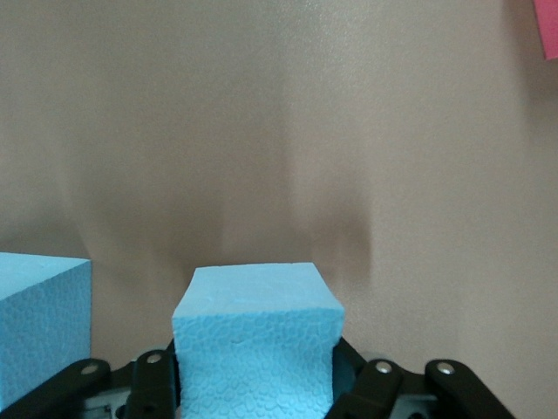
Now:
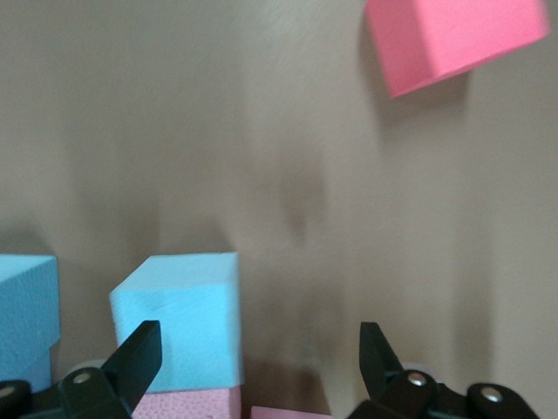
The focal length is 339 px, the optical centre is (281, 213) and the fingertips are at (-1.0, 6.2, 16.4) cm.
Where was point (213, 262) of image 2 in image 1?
[292, 273]
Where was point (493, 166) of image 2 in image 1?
out of view
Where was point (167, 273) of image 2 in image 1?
[240, 291]
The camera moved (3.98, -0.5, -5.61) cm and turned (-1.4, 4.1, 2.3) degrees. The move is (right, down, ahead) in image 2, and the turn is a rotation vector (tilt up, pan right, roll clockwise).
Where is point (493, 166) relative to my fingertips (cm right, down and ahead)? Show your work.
Match in image 1: out of view, so can't triangulate
Depth by eye ≈ 23.8 cm
Right of the camera ≈ 15.1 cm
Down from the camera ≈ -3.3 cm
Offset = (right, down, depth) - fingertips = (15.1, -3.3, 23.8) - (-1.0, 6.2, 16.4) = (16.1, -9.5, 7.4) cm
If I closed now, would that point be between the fingertips? no
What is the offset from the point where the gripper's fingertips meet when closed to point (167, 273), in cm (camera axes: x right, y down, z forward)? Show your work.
Match in image 1: (240, 291)
Lens distortion: small
With the camera's turn undone = (240, 291) rotated by (1.4, -4.1, -2.3) degrees = (218, 285)
Shift in x = 218 - 167 = 51 px
Pixels from centre = 218 - 281 = -63 px
Depth = (focal length · move right - pixels from centre · move ahead) / shift = (339 · 3.98 - (-63) · (-5.61)) / 51 = (1349.22 - 353.43) / 51 = 995.79 / 51 = 19.5 cm
Right of the camera = (x - centre x) · depth / focal length = (167 - 281) · 19.5 / 339 = -6.6 cm
Down from the camera = (y - centre y) · depth / focal length = (273 - 213) · 19.5 / 339 = 3.5 cm
Offset = (right, down, depth) - fingertips = (-6.6, 3.5, 19.5) - (-1.0, 6.2, 16.4) = (-5.6, -2.7, 3.1) cm
If I closed now, would that point be between the fingertips? no
